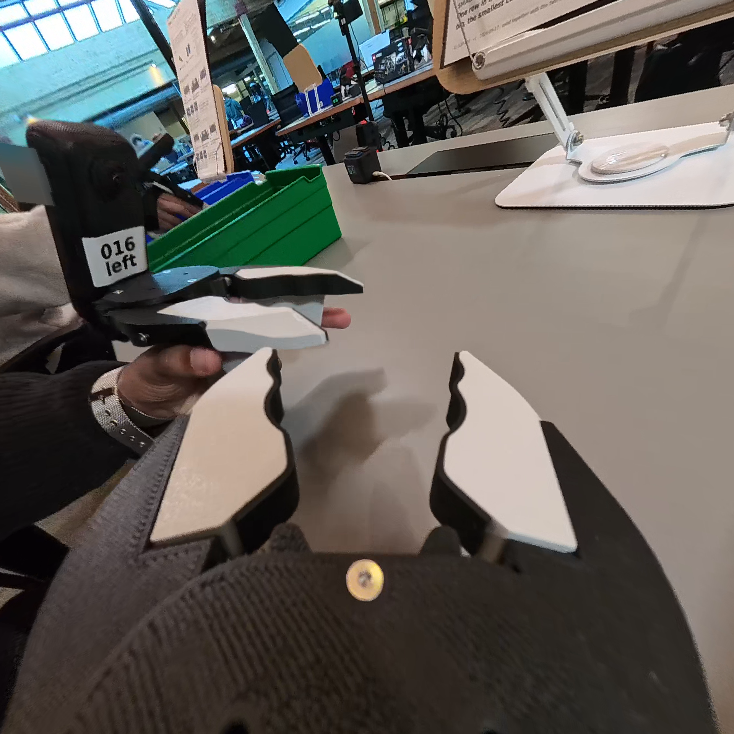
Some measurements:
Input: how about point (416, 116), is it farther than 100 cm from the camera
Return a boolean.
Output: true
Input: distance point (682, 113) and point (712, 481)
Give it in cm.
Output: 47.4
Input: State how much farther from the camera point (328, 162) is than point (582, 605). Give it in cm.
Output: 311.0
